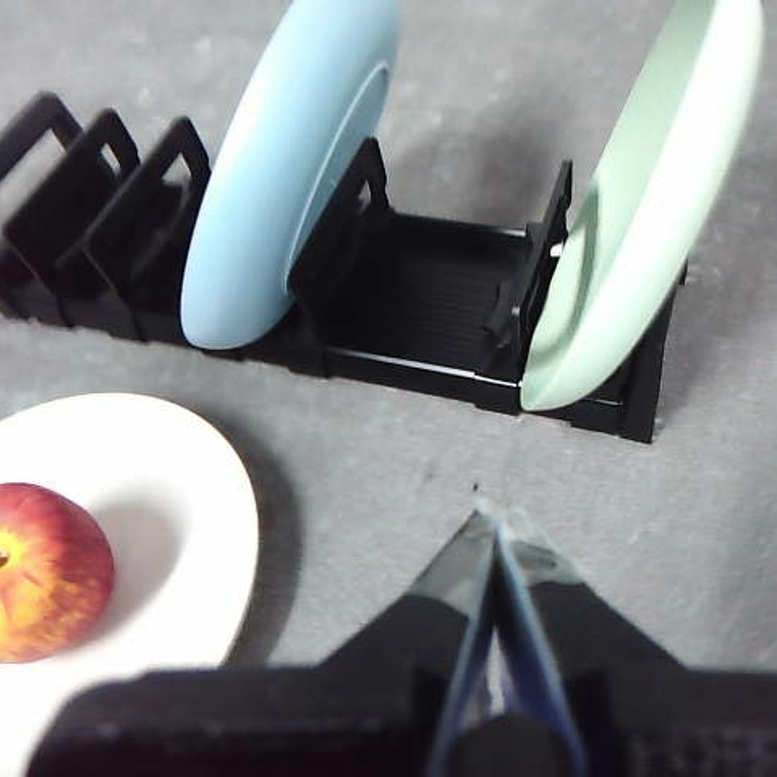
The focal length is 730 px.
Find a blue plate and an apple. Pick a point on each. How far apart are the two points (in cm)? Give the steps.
Blue plate: pixel (316, 93), depth ≈ 27.1 cm
Apple: pixel (39, 570), depth ≈ 29.0 cm
Gap in the image plane ≈ 21.5 cm
Depth gap = 29.0 − 27.1 = 1.9 cm
Straight-line distance = √(gap in the image plane² + depth gap²) = √(21.5² + 1.9²) = 21.6 cm
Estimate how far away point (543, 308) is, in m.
0.389
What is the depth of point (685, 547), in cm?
33.2
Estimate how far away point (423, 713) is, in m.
0.063
